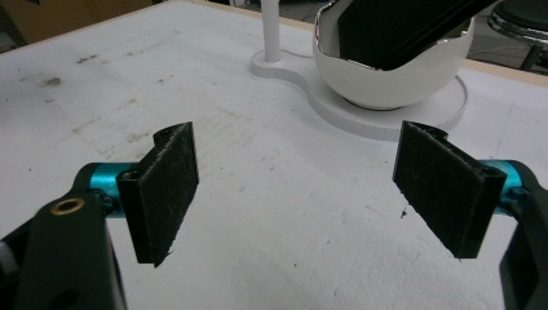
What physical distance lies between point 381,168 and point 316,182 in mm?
58

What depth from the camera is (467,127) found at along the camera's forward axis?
271 millimetres

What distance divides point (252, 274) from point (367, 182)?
11.5 centimetres

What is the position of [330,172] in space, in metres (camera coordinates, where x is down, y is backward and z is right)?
(0.015, -0.237, 0.048)

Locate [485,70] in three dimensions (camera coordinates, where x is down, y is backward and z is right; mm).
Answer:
(-106, -349, 265)

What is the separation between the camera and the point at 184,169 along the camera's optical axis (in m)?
0.098

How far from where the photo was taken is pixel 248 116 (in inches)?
11.87

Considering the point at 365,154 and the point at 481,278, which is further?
the point at 365,154

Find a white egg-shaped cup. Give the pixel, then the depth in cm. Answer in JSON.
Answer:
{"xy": [394, 78], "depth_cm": 22.1}

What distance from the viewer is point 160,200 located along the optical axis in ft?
0.262

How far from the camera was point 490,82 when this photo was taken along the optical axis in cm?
32.8

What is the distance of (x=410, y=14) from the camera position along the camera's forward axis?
203 mm

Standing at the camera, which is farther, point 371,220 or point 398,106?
point 398,106

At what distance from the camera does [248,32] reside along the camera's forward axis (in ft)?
1.572

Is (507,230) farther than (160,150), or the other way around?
(507,230)

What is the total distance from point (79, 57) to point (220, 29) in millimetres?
232

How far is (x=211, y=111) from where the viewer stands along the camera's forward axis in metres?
0.312

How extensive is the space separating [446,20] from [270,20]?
0.203 metres
